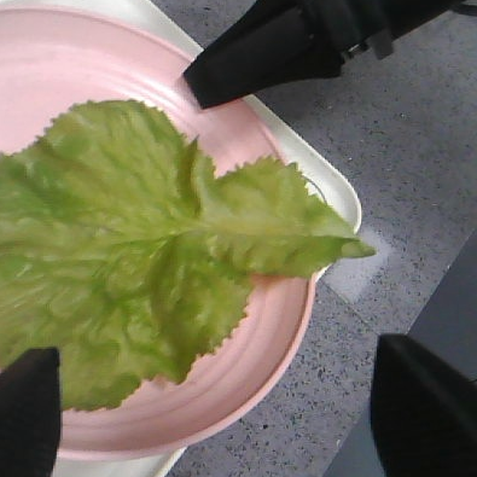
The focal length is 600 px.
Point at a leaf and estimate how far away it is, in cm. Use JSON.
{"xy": [112, 255], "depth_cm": 25.9}
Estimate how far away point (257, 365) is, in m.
0.25
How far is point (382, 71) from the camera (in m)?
0.52
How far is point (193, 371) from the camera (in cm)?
25.3
